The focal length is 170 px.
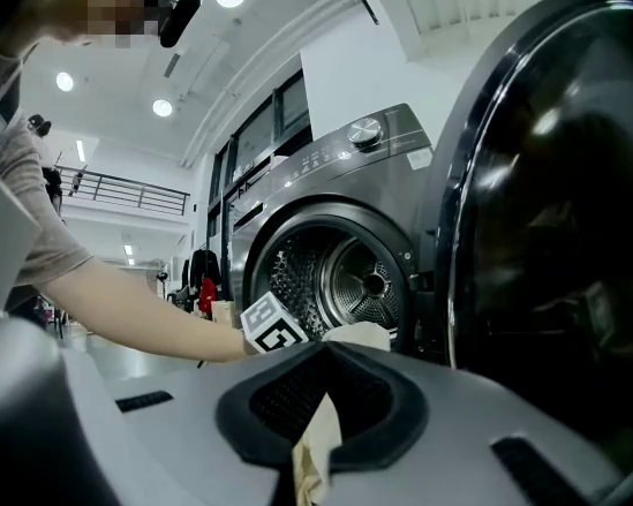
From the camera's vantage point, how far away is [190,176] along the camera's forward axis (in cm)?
471.9

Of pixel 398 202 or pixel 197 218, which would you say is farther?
pixel 197 218

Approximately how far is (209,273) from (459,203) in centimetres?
347.0

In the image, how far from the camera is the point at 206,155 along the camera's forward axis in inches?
163.60

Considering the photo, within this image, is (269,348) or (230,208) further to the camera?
(230,208)

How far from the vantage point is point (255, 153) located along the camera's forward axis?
305.7 cm

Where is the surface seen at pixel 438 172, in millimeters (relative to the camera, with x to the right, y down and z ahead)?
(122, -82, 143)

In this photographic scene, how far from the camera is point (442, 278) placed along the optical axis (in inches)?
5.76

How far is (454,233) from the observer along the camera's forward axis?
0.383 ft

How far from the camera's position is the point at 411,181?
0.237 m

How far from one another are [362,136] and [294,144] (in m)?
2.462

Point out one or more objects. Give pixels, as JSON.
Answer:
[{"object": "cream cloth strip", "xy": [314, 463]}]

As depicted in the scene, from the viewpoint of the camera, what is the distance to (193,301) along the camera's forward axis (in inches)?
107.47

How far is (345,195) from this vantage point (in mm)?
296

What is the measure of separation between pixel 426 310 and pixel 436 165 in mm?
163

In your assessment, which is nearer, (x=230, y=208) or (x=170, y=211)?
(x=230, y=208)

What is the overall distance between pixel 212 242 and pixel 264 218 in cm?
383.3

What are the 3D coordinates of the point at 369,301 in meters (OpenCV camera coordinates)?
(0.232, 0.213, 0.724)
